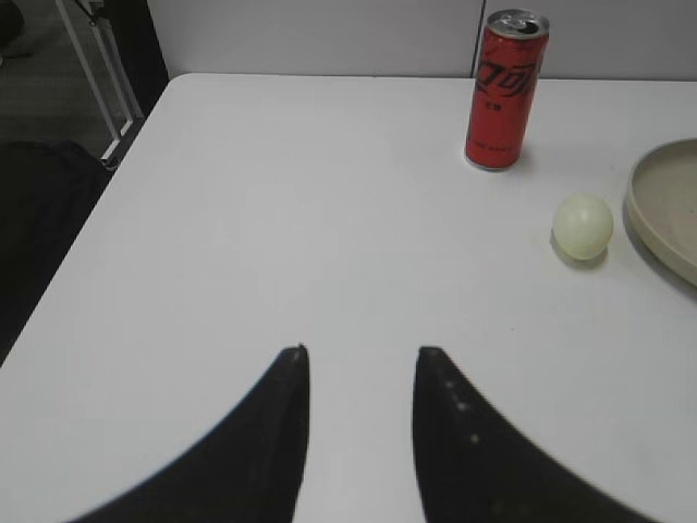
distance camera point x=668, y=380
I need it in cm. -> Somewhere near 35.2 cm.
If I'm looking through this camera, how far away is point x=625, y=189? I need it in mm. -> I'd estimate 472 mm.
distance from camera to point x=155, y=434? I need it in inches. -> Depth: 13.9 in.
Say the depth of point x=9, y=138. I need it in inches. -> About 79.8 in.
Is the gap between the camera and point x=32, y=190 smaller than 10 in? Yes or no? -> No
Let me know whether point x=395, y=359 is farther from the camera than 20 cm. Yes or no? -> Yes
